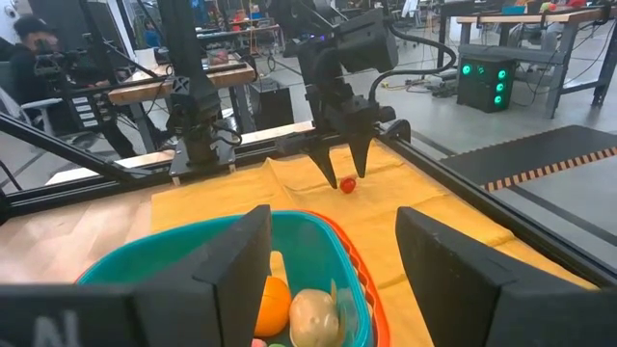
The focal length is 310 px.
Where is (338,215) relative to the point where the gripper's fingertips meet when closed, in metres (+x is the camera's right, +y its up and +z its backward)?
(0.034, -0.044, -0.337)

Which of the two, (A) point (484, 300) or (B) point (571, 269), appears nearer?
(A) point (484, 300)

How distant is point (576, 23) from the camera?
95.22 inches

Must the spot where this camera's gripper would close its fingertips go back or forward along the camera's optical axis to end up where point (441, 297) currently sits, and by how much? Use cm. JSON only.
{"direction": "back", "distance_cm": 3.0}

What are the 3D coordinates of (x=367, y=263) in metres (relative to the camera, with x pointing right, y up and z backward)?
(0.069, -0.106, -0.359)

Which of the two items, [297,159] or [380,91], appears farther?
[380,91]

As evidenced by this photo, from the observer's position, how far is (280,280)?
290mm

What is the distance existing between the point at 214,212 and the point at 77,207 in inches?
10.34

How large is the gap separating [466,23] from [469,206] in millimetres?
3639

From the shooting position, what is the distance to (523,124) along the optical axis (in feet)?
8.382

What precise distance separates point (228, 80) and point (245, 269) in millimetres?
1591

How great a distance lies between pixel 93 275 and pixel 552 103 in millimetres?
3359

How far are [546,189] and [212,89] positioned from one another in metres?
1.941

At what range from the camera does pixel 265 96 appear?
234.4 centimetres

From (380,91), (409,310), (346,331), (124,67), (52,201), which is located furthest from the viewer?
(380,91)

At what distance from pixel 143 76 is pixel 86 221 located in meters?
1.507

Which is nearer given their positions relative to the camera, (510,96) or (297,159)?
(297,159)

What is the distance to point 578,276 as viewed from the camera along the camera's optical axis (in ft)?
1.004

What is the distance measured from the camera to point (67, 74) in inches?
61.63

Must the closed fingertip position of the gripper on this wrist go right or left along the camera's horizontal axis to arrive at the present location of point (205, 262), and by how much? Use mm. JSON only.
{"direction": "left", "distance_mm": 32}

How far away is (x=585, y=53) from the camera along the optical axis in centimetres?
331.7

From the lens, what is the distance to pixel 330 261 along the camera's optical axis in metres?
0.270

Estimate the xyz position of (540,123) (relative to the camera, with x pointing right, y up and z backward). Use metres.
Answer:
(1.889, 0.381, -2.536)

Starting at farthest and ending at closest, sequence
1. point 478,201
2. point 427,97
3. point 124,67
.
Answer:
point 427,97
point 124,67
point 478,201

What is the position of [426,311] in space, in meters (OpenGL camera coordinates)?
(0.033, -0.039, -0.087)

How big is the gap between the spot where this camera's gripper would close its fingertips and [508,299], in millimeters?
59

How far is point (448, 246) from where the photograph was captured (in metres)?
0.075
